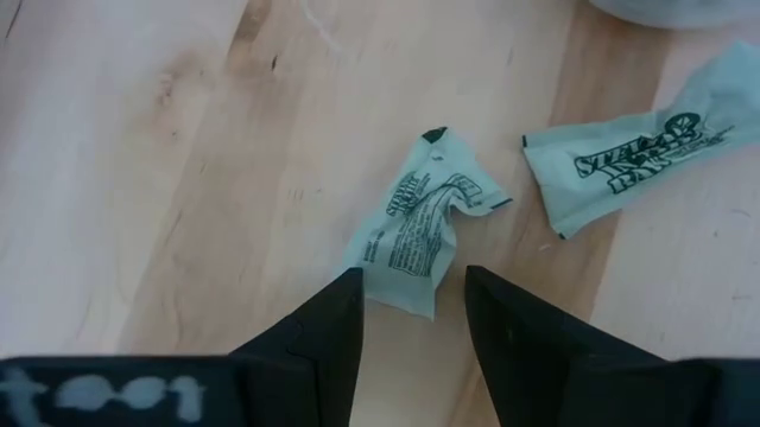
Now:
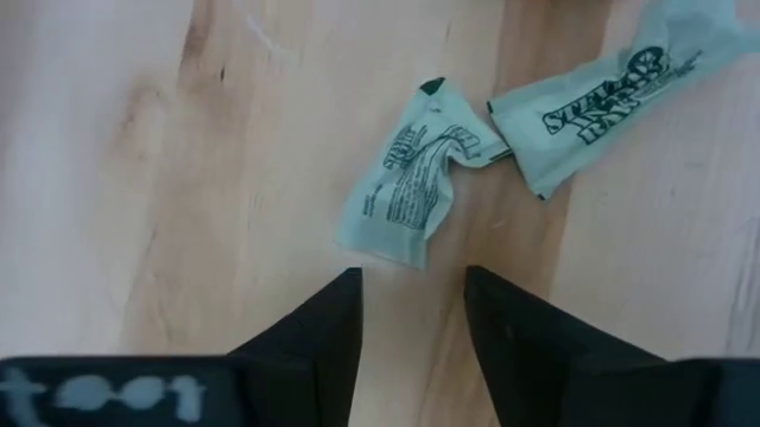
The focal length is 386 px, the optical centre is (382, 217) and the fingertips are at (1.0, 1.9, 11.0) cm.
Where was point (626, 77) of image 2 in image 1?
[661, 136]
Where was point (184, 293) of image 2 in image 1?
[202, 288]
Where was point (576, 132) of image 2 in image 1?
[606, 179]
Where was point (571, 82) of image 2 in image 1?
[609, 131]
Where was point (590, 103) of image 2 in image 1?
[622, 155]
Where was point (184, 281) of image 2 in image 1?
[202, 277]
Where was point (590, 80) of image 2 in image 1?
[628, 132]
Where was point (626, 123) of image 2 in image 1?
[658, 178]
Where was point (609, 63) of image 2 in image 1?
[648, 120]
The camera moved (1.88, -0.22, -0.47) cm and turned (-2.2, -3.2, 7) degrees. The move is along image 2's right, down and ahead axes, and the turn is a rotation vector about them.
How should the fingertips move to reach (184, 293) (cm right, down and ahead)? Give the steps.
In image 1: (202, 288)
Lens distortion: small
With the camera's turn undone = (202, 288) rotated by (2.2, 3.2, -7) degrees = (237, 291)
Disparity in x = 237 - 184 = 53 px
Pixels from centre = 237 - 382 = -145 px
Depth = (focal length * move right - pixels from centre * move ahead) / disparity = (386 * 1.88 - (-145) * (-0.47)) / 53 = (725.68 - 68.15) / 53 = 657.53 / 53 = 12.4 cm
Right of the camera = (x - centre x) * depth / focal length = (184 - 382) * 12.4 / 386 = -6.4 cm
Down from the camera = (y - centre y) * depth / focal length = (293 - 217) * 12.4 / 386 = 2.4 cm
Offset = (right, down, depth) - fingertips = (-6.4, 2.4, 12.4) - (1.0, 1.9, 11.0) = (-7.4, 0.5, 1.4) cm
Between the fingers? no
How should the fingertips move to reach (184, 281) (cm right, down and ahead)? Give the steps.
In image 1: (202, 277)
Lens distortion: small
With the camera's turn undone = (202, 277) rotated by (2.2, 3.2, -7) degrees = (236, 280)
Disparity in x = 236 - 184 = 52 px
Pixels from centre = 236 - 382 = -146 px
Depth = (focal length * move right - pixels from centre * move ahead) / disparity = (386 * 1.88 - (-146) * (-0.47)) / 52 = (725.68 - 68.62) / 52 = 657.06 / 52 = 12.6 cm
Right of the camera = (x - centre x) * depth / focal length = (184 - 382) * 12.6 / 386 = -6.5 cm
Down from the camera = (y - centre y) * depth / focal length = (281 - 217) * 12.6 / 386 = 2.1 cm
Offset = (right, down, depth) - fingertips = (-6.5, 2.1, 12.6) - (1.0, 1.9, 11.0) = (-7.5, 0.2, 1.6) cm
Between the fingers? no
